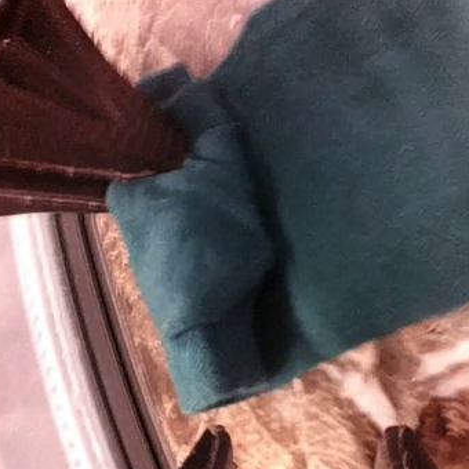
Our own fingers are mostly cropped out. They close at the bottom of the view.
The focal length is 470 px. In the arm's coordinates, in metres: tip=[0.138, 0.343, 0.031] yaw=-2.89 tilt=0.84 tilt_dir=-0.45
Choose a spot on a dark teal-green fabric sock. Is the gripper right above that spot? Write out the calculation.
Dark teal-green fabric sock: pixel (370, 180)
Where the gripper would land: (382, 415)
Gap right in the picture ≈ -0.001 m
Gap up in the picture ≈ 0.049 m
Picture right, in the arm's axes = (cos(yaw), sin(yaw)) = (cos(-2.89), sin(-2.89)) = (-0.969, -0.249)
Picture up, in the arm's axes = (-sin(yaw), cos(yaw)) = (0.249, -0.969)
Move = gap right × picture right + gap up × picture up = -0.001 × (-0.969, -0.249) + 0.049 × (0.249, -0.969) = (0.013, -0.047) m
Goal = tip + move = (0.138, 0.343) + (0.013, -0.047) = (0.151, 0.296) m
Distance to move = √(0.013² + (-0.047)²) = 0.049 m
Lined up (within 0.02 m)? 0.049 ≥ 0.02, so no
